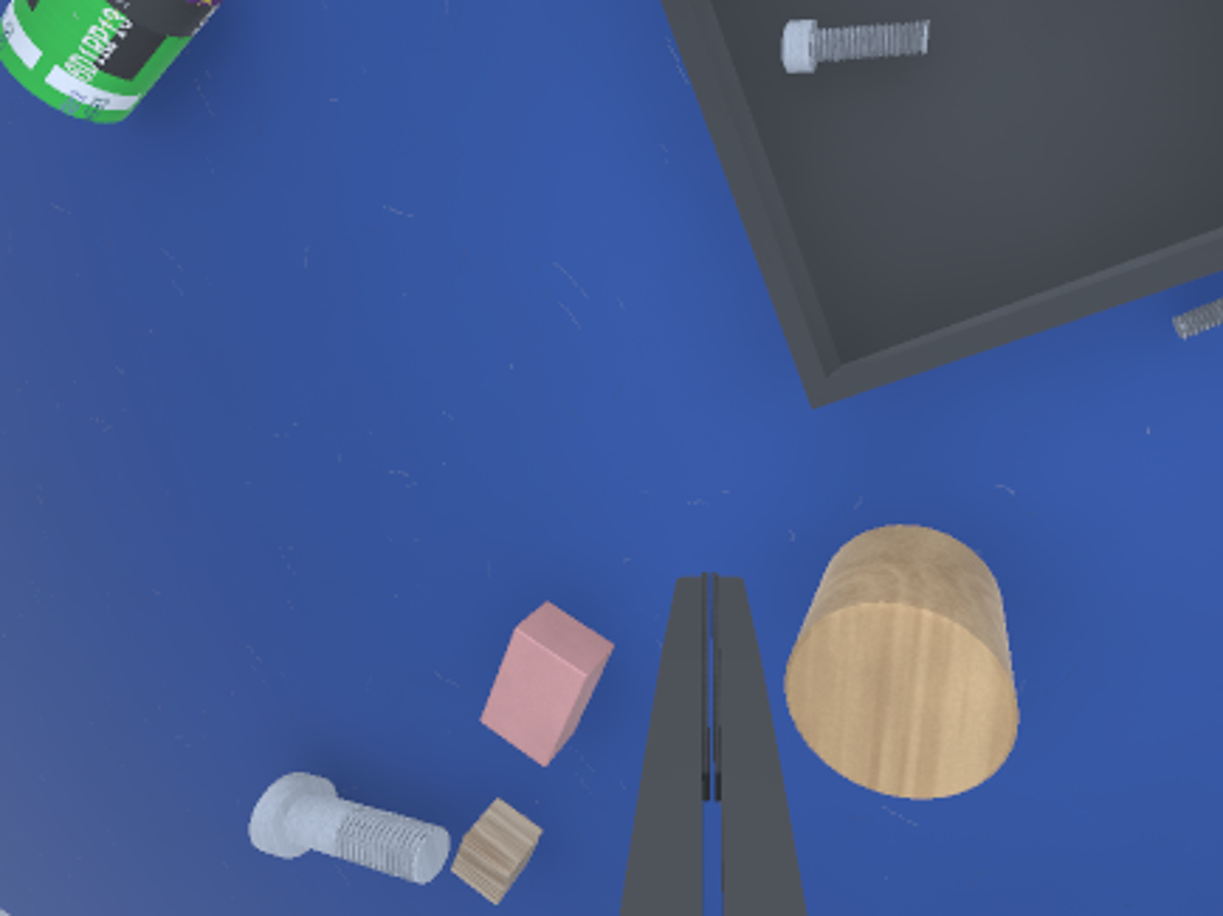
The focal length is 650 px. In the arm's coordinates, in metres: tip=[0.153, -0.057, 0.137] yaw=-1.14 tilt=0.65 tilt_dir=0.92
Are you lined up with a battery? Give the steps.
Battery: at (108, 1)
Spot straight below the gripper: (768, 515)
Error right in the image ≈ -0.178 m
Error up in the image ≈ 0.137 m
Image right, in the arm's axes = (cos(yaw), sin(yaw)) = (cos(-1.14), sin(-1.14)) = (0.418, -0.909)
Image up, in the arm's axes = (-sin(yaw), cos(yaw)) = (0.909, 0.418)
Move = error right × image right + error up × image up = -0.178 × (0.418, -0.909) + 0.137 × (0.909, 0.418) = (0.050, 0.219) m
Target = tip + move = (0.153, -0.057) + (0.050, 0.219) = (0.203, 0.162) m
Length of the move = √(0.050² + 0.219²) = 0.225 m
Lined up (within 0.02 m)? 0.225 ≥ 0.02, so no
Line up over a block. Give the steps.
Block: at (545, 683)
Spot straight below the gripper: (768, 515)
Error right in the image ≈ -0.065 m
Error up in the image ≈ -0.057 m
Image right, in the arm's axes = (cos(yaw), sin(yaw)) = (cos(-1.14), sin(-1.14)) = (0.418, -0.909)
Image up, in the arm's axes = (-sin(yaw), cos(yaw)) = (0.909, 0.418)
Move = error right × image right + error up × image up = -0.065 × (0.418, -0.909) + (-0.057) × (0.909, 0.418) = (-0.079, 0.035) m
Target = tip + move = (0.153, -0.057) + (-0.079, 0.035) = (0.074, -0.022) m
Length of the move = √((-0.079)² + 0.035²) = 0.086 m
Lined up before moving (within 0.02 m)? 0.086 ≥ 0.02, so no
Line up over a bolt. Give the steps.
Bolt: at (849, 43)
Spot straight below the gripper: (768, 515)
Error right in the image ≈ 0.018 m
Error up in the image ≈ 0.108 m
Image right, in the arm's axes = (cos(yaw), sin(yaw)) = (cos(-1.14), sin(-1.14)) = (0.418, -0.909)
Image up, in the arm's axes = (-sin(yaw), cos(yaw)) = (0.909, 0.418)
Move = error right × image right + error up × image up = 0.018 × (0.418, -0.909) + 0.108 × (0.909, 0.418) = (0.106, 0.029) m
Target = tip + move = (0.153, -0.057) + (0.106, 0.029) = (0.259, -0.028) m
Length of the move = √(0.106² + 0.029²) = 0.110 m
Lined up before moving (within 0.02 m)? 0.110 ≥ 0.02, so no
